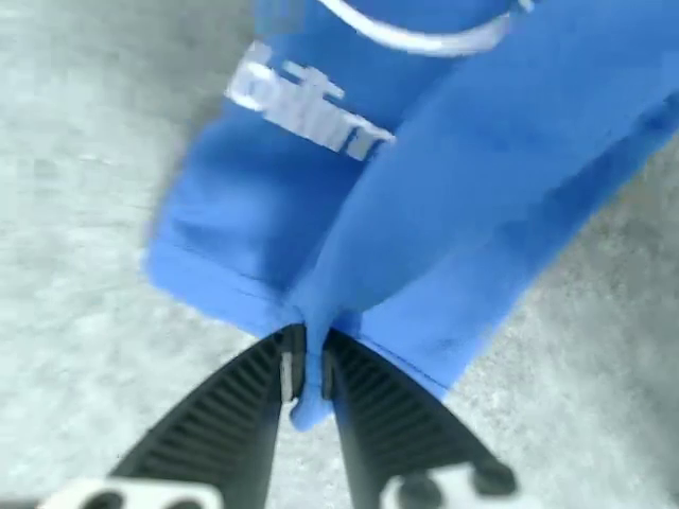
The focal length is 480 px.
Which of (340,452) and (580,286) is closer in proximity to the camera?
(580,286)

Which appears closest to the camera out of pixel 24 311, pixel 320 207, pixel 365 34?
pixel 365 34

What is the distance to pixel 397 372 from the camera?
0.352 feet

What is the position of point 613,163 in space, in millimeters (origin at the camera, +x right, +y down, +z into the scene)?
(94, -31, 163)

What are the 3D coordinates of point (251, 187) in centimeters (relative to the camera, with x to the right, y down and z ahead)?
(-3.0, -2.4, 16.8)

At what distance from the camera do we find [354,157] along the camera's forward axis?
0.165m

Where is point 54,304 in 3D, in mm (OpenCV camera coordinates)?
(-113, 20, 192)

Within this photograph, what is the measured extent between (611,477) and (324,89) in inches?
8.34

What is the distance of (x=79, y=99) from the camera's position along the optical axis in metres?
0.161

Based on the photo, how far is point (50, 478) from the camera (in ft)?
0.746

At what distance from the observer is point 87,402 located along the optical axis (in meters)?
0.210

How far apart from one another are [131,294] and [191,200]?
0.161ft

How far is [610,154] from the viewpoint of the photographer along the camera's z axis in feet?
0.531

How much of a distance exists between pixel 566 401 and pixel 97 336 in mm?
199

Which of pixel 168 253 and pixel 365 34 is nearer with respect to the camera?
pixel 365 34

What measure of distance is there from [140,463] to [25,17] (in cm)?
14.6

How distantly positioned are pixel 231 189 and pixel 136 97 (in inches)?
1.69

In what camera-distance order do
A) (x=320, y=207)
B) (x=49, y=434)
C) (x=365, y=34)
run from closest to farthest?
(x=365, y=34)
(x=320, y=207)
(x=49, y=434)

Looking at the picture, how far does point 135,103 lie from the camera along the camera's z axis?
16.1 centimetres

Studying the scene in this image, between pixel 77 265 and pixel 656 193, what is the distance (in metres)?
0.216

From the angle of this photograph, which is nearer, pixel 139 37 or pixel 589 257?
pixel 139 37

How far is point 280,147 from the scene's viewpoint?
16.4 centimetres

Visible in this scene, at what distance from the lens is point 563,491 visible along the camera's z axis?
0.728ft
